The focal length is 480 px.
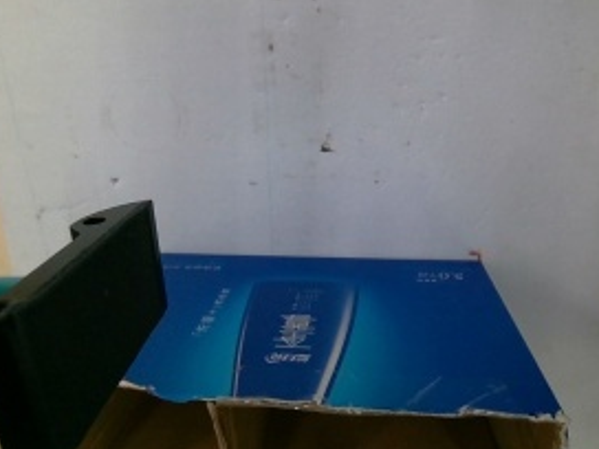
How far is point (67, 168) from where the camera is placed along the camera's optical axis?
0.361 m

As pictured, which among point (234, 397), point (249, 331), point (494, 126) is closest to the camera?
point (234, 397)

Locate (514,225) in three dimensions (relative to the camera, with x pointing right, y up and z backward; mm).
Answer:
(156, -1, -333)

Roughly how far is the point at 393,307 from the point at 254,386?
10.2 cm

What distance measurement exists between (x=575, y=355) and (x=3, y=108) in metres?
0.465

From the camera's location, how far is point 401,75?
0.309 meters

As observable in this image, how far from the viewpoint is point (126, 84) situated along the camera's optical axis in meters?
0.334

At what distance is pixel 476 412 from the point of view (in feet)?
0.647

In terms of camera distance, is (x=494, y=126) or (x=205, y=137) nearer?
(x=494, y=126)

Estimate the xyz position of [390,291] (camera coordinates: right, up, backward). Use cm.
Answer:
(5.9, -4.3, -30.1)

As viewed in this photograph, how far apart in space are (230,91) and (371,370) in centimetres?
20.6

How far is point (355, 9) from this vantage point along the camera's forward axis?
30.0 cm

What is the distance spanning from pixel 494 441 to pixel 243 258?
0.209 meters

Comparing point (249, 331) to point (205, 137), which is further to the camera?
point (205, 137)

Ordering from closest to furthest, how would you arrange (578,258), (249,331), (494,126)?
1. (249,331)
2. (494,126)
3. (578,258)

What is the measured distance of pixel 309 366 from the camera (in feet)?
0.753

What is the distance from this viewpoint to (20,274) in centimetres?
39.6

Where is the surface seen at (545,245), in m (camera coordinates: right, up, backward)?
(0.181, -0.016, -0.336)

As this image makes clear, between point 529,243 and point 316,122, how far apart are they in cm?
17.8

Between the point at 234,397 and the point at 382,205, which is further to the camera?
the point at 382,205

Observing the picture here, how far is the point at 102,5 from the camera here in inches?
12.58

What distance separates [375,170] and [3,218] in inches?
11.10

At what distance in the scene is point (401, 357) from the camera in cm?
23.3
